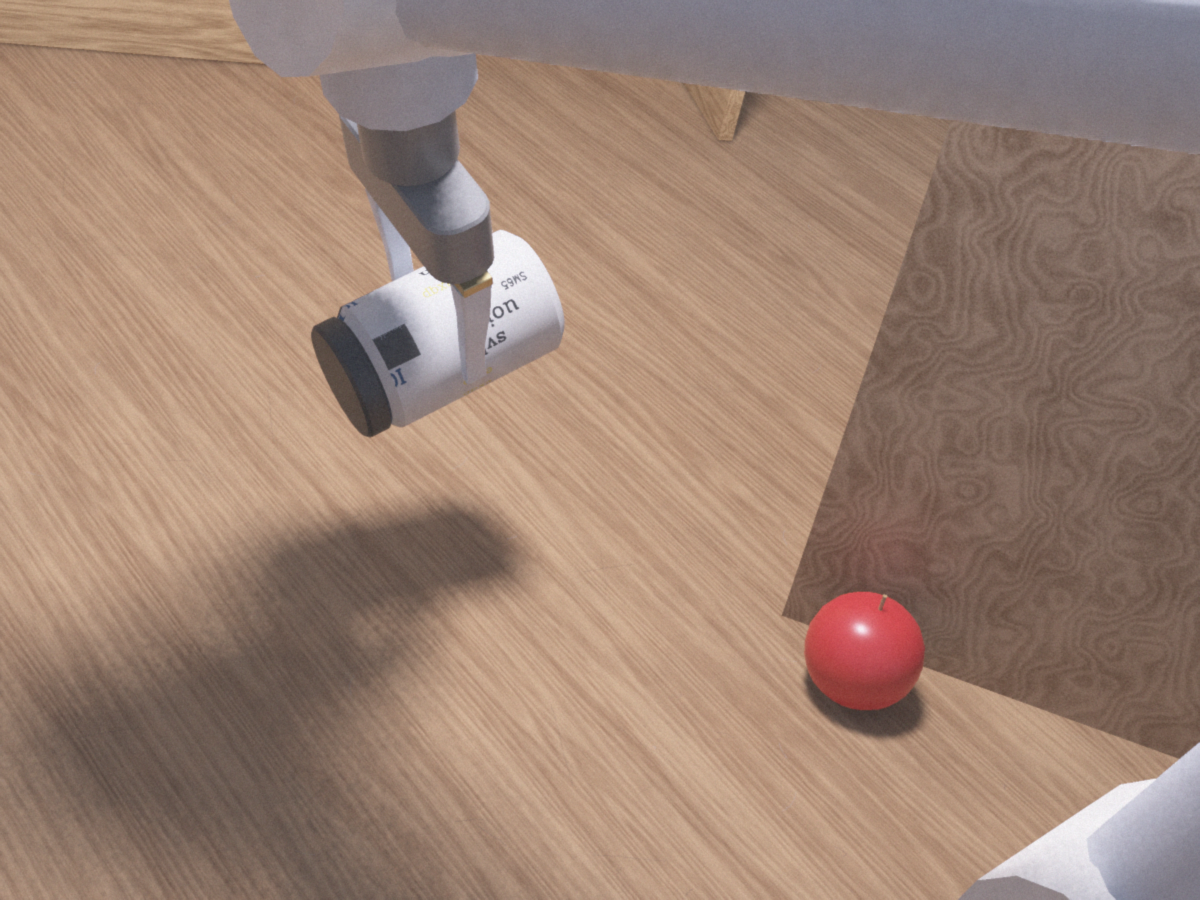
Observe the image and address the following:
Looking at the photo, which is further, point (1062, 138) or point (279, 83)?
point (279, 83)

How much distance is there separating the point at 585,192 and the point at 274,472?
20.06 inches

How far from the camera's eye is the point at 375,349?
912mm

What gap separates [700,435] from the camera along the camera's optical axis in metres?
1.232

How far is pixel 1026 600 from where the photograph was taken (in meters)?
1.025

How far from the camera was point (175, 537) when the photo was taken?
1.030 metres

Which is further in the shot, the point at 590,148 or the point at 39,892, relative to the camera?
the point at 590,148

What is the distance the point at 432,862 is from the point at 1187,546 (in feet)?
1.485

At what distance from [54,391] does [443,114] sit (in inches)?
18.07

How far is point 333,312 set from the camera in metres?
1.268

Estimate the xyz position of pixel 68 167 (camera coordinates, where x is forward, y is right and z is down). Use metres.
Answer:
(1.362, -0.416, -0.221)

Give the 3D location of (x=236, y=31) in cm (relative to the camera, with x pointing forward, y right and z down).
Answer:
(155.7, -32.5, -37.4)

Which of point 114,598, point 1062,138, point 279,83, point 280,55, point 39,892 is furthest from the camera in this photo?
point 279,83

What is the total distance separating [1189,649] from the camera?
3.310 ft

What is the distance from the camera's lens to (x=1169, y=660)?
101.7 centimetres

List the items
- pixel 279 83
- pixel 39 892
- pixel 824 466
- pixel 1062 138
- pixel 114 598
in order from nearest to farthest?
pixel 39 892 < pixel 1062 138 < pixel 114 598 < pixel 824 466 < pixel 279 83

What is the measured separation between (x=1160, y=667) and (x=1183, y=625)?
3.3cm

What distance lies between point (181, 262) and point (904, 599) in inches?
23.20

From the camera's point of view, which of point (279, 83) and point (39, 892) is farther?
point (279, 83)

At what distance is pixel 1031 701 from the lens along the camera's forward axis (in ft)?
3.479

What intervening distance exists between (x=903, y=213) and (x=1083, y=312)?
27.30 inches

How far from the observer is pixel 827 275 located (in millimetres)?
1472

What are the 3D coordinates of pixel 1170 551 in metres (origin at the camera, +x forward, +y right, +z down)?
(0.981, 0.321, 0.057)
